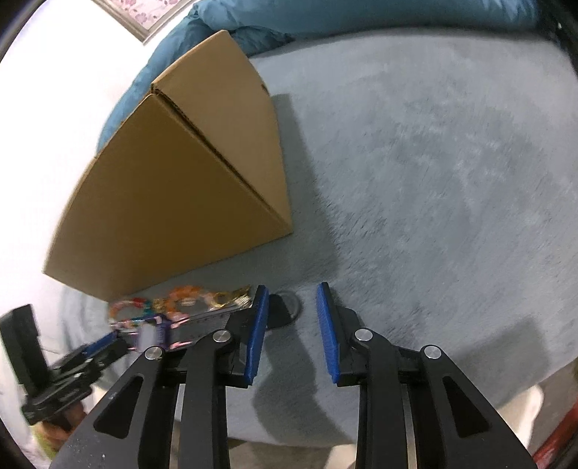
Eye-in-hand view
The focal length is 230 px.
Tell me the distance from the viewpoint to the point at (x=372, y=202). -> About 13.6 centimetres.
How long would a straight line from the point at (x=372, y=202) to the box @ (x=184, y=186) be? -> About 10.8 centimetres.
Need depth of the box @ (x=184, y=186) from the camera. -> About 9.4 centimetres.
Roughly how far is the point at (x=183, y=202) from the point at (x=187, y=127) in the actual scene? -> About 4.2 centimetres.
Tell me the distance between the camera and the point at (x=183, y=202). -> About 10.3 centimetres.
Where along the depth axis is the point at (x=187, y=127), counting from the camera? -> About 7.2 centimetres.
